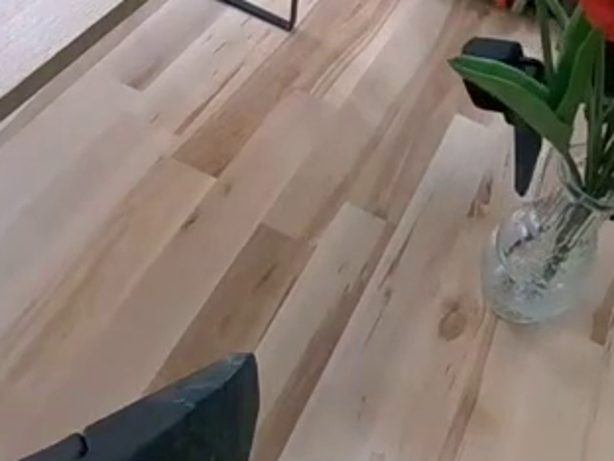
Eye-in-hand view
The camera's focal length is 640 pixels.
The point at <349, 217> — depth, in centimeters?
Looks like 48.4 cm.
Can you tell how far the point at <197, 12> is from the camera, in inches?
The depth is 23.6 in.
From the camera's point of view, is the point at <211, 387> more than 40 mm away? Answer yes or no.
Yes.
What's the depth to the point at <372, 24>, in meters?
About 0.624 m.
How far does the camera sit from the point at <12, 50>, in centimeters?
32.8 cm from the camera.
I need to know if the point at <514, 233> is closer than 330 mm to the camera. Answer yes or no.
No.
